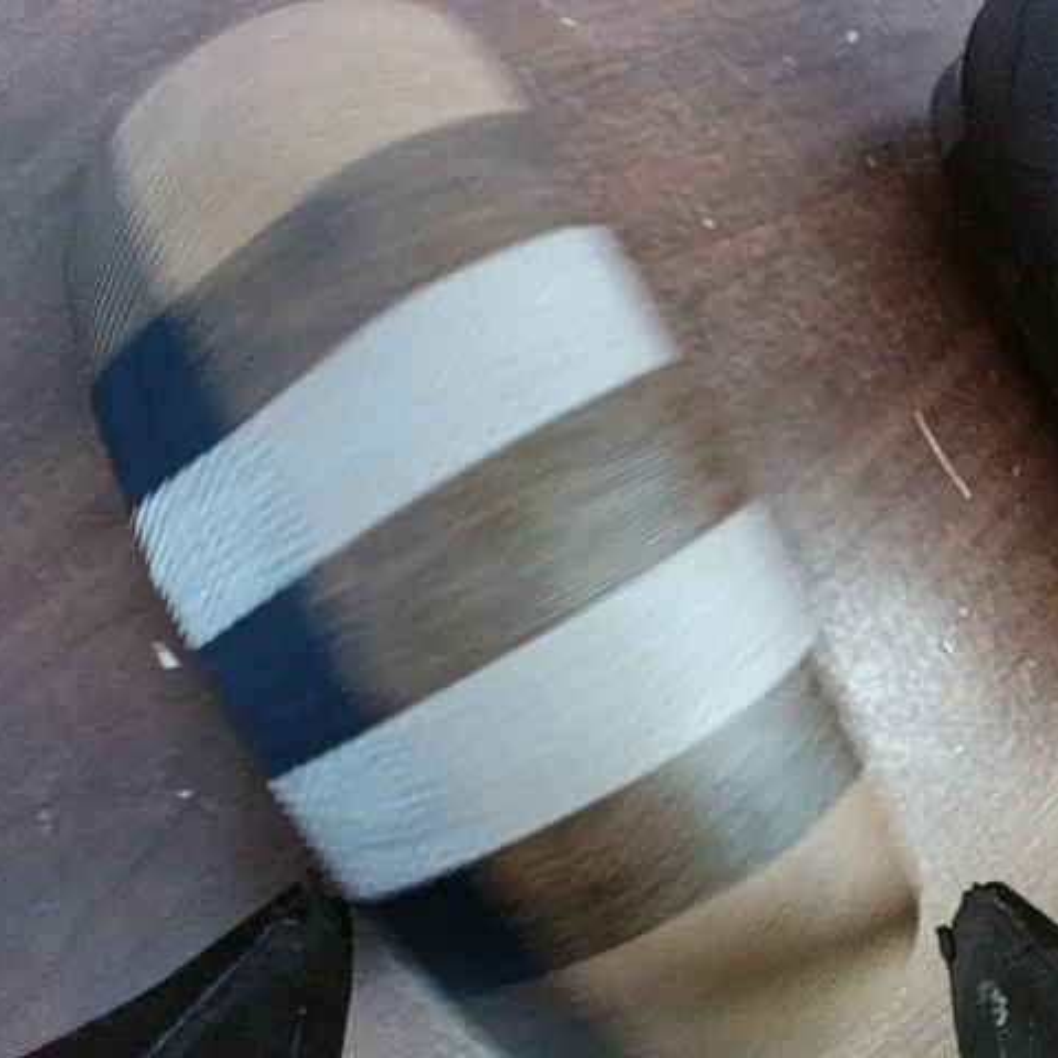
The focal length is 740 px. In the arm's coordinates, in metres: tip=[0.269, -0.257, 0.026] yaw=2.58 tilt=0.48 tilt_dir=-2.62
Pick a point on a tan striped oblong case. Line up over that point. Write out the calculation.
Tan striped oblong case: at (470, 571)
Spot straight below the gripper: (651, 935)
Offset right in the image ≈ -0.023 m
Offset up in the image ≈ 0.052 m
Image right, in the arm's axes = (cos(yaw), sin(yaw)) = (cos(2.58), sin(2.58)) = (-0.846, 0.533)
Image up, in the arm's axes = (-sin(yaw), cos(yaw)) = (-0.533, -0.846)
Move = offset right × image right + offset up × image up = -0.023 × (-0.846, 0.533) + 0.052 × (-0.533, -0.846) = (-0.008, -0.056) m
Target = tip + move = (0.269, -0.257) + (-0.008, -0.056) = (0.261, -0.313) m
Distance to move = √((-0.008)² + (-0.056)²) = 0.057 m
Lined up before the move (within 0.02 m)? 0.057 ≥ 0.02, so no
